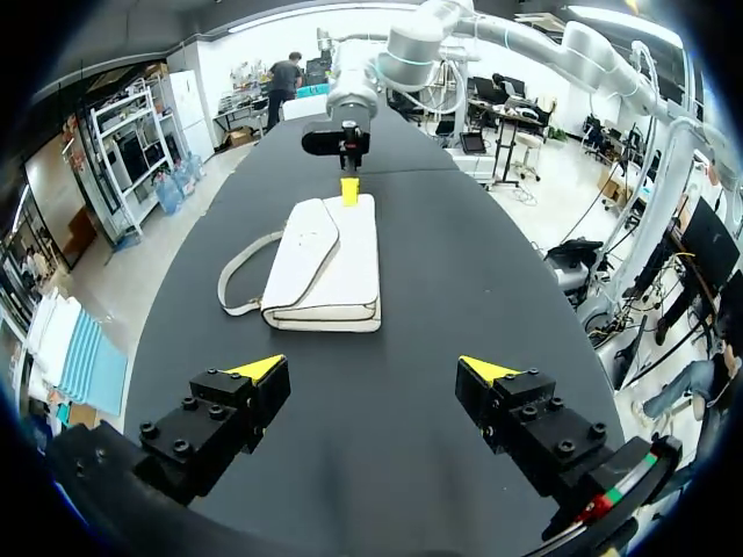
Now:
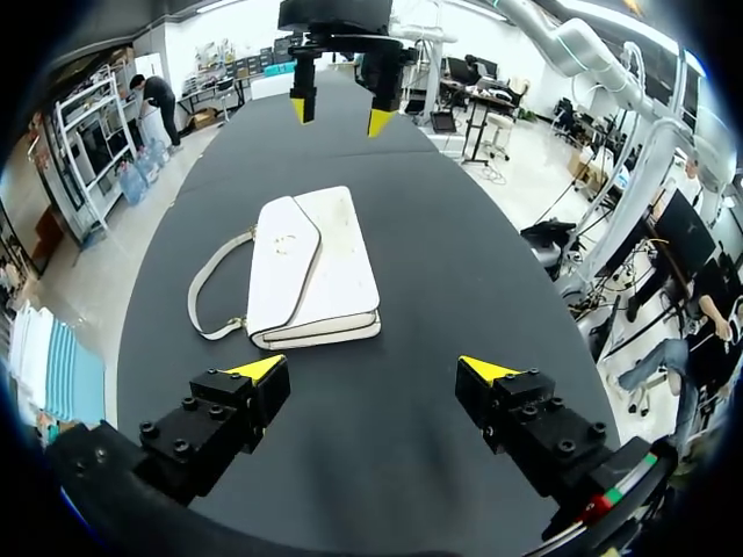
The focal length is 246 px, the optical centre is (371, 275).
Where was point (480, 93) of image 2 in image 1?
[506, 112]
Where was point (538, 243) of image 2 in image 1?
[565, 263]
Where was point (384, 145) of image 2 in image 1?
[410, 164]
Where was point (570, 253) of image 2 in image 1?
[598, 273]
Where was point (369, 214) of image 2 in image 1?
[389, 222]
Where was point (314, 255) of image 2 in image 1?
[330, 251]
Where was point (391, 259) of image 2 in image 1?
[406, 262]
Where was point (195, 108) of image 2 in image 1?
[231, 126]
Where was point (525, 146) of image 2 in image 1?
[556, 166]
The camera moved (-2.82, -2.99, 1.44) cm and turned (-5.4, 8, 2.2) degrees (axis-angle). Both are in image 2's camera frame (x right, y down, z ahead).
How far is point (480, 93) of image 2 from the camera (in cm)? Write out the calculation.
Match in image 1: (506, 112)
Lens distortion: too large to triangulate
Estimated depth ~ 151.2 cm
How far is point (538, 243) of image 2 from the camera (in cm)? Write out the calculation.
Match in image 1: (565, 263)
Lens distortion: too large to triangulate
Estimated depth ~ 100.6 cm
